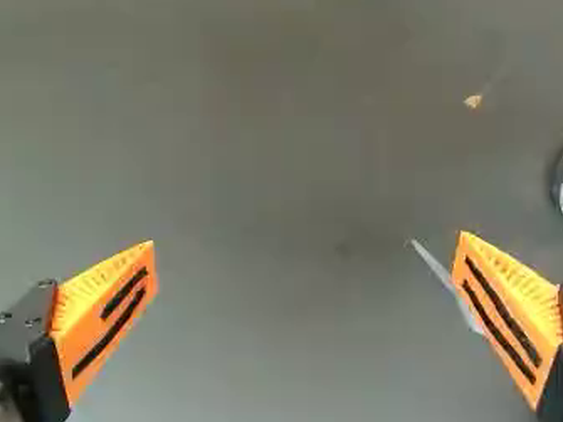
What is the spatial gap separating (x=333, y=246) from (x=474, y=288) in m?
0.094

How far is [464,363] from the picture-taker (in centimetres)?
30.5

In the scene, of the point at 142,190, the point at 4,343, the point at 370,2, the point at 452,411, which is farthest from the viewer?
the point at 452,411

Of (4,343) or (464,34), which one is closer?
(4,343)

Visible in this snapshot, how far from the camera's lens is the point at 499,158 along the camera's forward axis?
196 mm

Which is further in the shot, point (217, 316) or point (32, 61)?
point (217, 316)

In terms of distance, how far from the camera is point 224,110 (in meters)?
0.199

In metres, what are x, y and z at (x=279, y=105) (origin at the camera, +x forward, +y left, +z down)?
(0.193, 0.001, -0.052)

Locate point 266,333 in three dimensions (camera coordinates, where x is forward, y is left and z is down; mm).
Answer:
(310, 11, 89)

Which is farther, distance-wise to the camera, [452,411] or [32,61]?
[452,411]

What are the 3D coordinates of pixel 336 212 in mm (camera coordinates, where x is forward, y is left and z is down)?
(230, -32, 0)

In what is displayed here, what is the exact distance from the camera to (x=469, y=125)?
0.187m

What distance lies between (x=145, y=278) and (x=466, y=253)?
0.137m

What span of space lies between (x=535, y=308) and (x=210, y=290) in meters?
0.207

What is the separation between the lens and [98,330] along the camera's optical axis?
0.148 m

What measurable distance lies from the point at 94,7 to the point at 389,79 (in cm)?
13.9

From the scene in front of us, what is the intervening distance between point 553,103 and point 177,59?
17.7 cm

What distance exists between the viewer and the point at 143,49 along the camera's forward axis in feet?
0.607

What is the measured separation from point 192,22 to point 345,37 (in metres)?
0.070

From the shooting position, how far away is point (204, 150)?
8.49 inches

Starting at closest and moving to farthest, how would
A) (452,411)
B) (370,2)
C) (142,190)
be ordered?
(370,2), (142,190), (452,411)

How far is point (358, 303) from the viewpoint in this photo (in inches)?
10.92

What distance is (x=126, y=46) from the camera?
0.607ft
